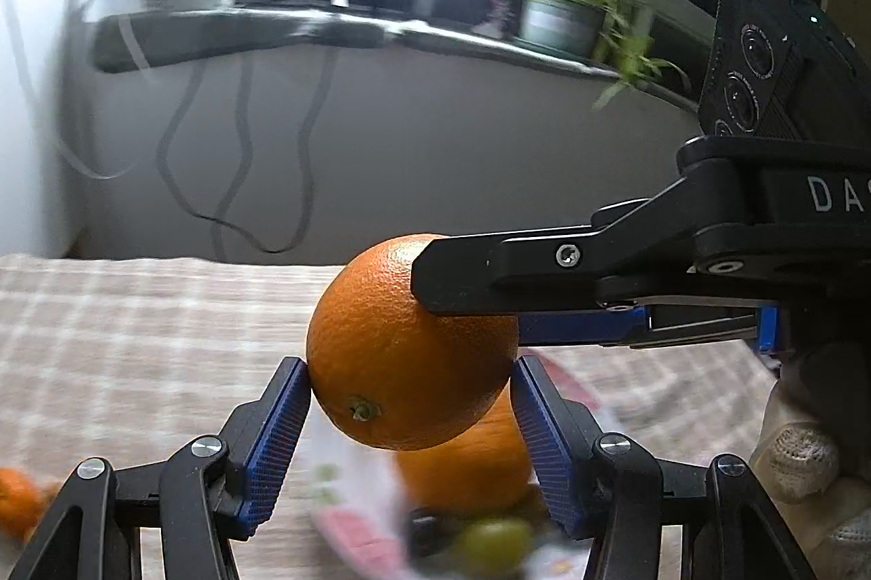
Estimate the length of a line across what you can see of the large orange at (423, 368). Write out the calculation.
True span ≈ 5.6 cm
Opposite edges: (335, 280), (476, 422)
Span in pixels = √((476 - 335)² + (422 - 280)²) = 200 px
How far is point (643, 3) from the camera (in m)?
1.251
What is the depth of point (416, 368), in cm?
10.1
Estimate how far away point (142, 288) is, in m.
0.282
